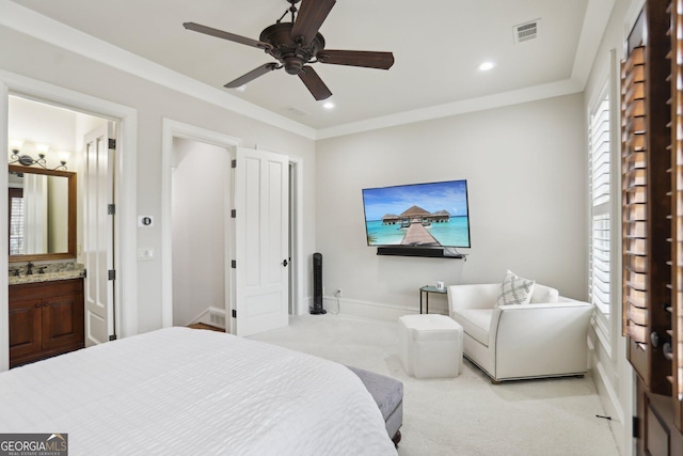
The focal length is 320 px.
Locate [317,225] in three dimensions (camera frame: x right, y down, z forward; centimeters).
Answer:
(-40, -4, 530)

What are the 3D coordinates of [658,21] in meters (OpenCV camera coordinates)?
(0.86, -0.55, 0.86)

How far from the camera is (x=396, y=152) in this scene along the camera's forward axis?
4.57 meters

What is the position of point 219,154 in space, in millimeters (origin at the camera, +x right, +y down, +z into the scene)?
(-1716, -1034, 4484)

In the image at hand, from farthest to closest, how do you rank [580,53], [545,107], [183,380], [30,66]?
1. [545,107]
2. [580,53]
3. [30,66]
4. [183,380]

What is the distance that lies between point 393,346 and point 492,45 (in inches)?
124

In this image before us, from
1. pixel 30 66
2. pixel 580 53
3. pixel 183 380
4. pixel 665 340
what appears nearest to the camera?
pixel 665 340

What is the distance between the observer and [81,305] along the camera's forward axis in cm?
357

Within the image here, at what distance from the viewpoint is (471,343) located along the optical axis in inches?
121

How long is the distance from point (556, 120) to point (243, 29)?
335cm

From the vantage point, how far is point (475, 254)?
399 cm

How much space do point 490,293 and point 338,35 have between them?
9.95 ft

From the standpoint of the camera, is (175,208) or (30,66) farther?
(175,208)

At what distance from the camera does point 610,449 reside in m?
1.91

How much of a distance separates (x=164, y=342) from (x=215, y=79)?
2.74m

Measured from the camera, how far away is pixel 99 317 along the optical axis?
3.14 metres

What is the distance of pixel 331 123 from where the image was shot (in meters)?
4.91

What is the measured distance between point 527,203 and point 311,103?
9.48ft

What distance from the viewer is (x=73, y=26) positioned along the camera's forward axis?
250cm

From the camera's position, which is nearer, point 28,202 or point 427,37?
point 427,37

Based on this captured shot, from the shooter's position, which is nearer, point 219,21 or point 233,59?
point 219,21

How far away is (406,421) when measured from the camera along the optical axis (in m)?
2.21

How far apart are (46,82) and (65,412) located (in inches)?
98.4
